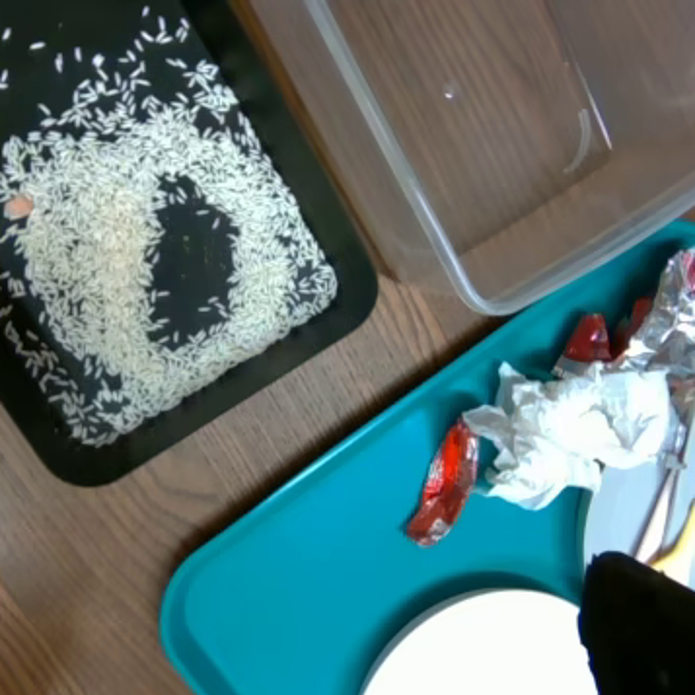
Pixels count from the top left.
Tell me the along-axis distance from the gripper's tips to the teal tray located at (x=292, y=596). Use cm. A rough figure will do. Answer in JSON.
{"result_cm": 20}
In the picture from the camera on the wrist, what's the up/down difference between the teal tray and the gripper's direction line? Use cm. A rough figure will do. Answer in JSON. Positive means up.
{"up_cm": -22}
